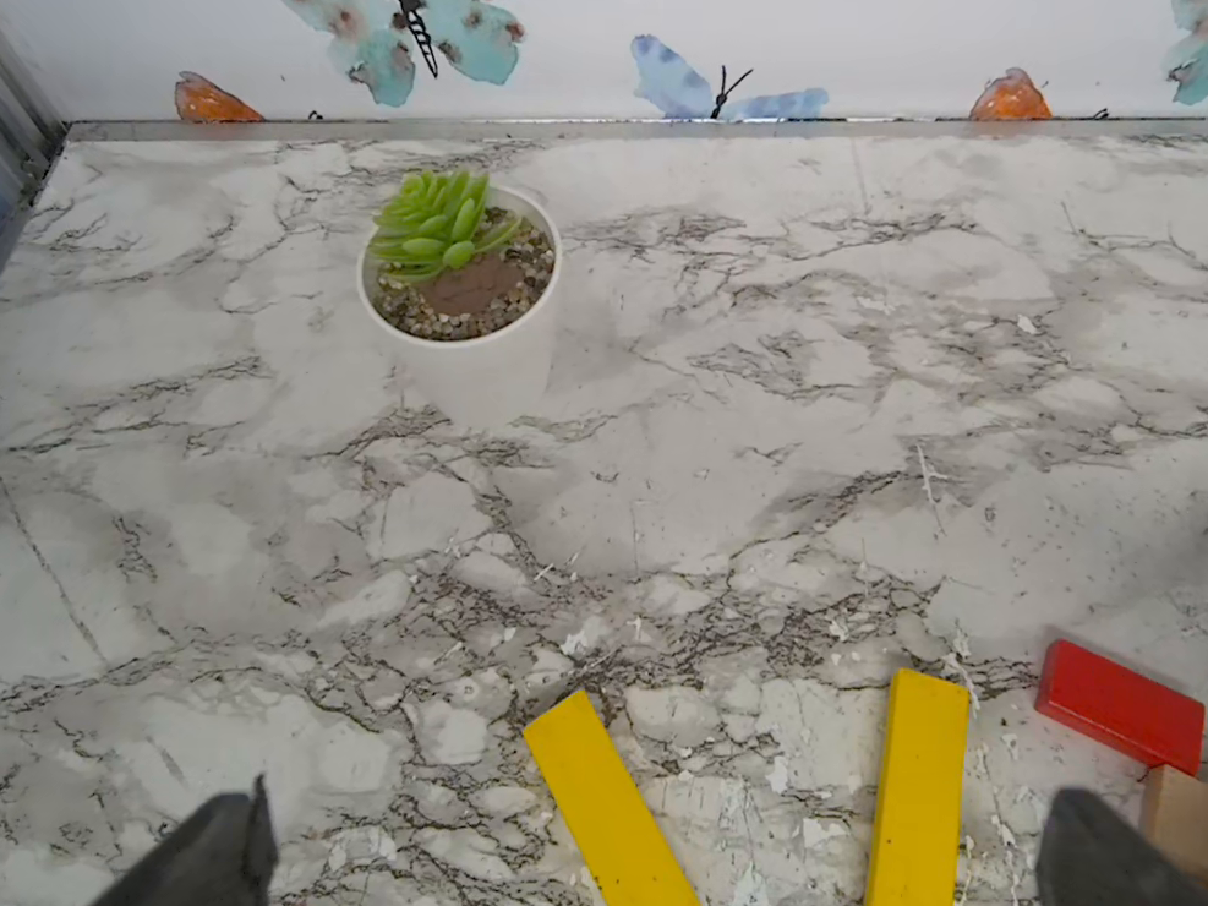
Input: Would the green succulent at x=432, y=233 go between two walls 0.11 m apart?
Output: yes
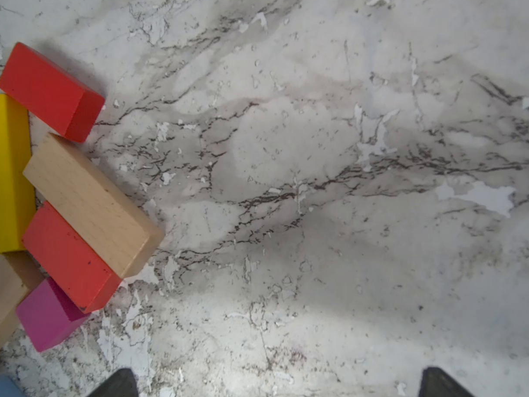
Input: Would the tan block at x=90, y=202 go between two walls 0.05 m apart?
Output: yes
